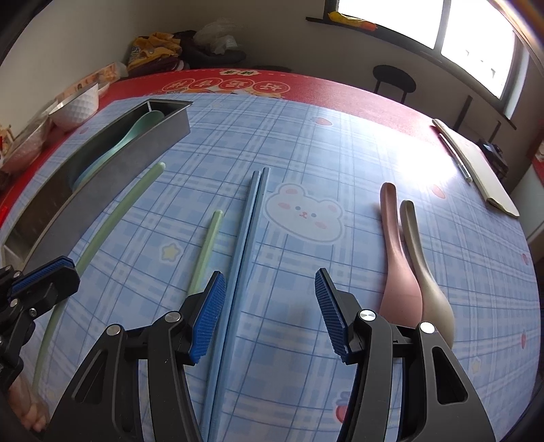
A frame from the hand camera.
**Depth order question: does the surface at (254, 196) come after the surface at (303, 95) going away from the camera? (Y/N)**
N

**For the surface at (140, 313) and the surface at (228, 218), whose distance to the camera is larger? Use a full sentence.**
Of the surface at (140, 313) and the surface at (228, 218), the one sitting further away is the surface at (228, 218).

**How far away from the viewer does the surface at (252, 402) sit (centimeters)? Use a full sentence.**
The estimated depth of the surface at (252, 402) from the camera is 8.8 cm.

**Depth ordering question: the surface at (282, 58) in front of the surface at (351, 202) relative to the camera? (Y/N)**
N

